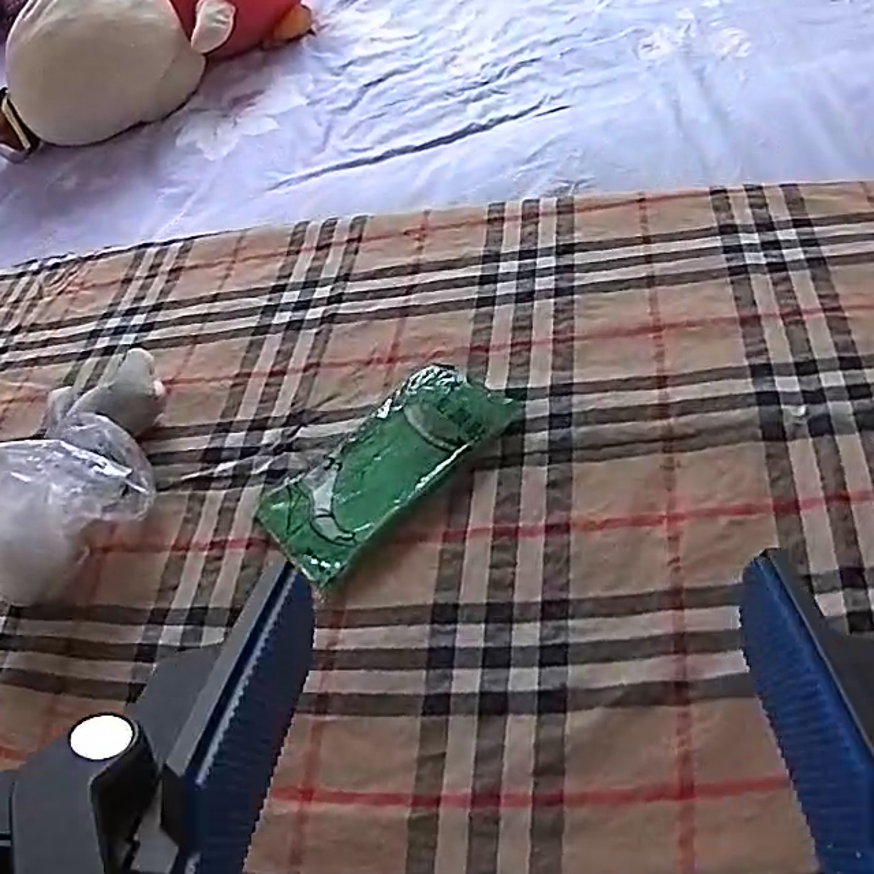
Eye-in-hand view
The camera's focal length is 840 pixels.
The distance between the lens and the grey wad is 30 centimeters.
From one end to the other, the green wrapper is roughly 9 centimeters.
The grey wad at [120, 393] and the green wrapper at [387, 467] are 12 centimeters apart.
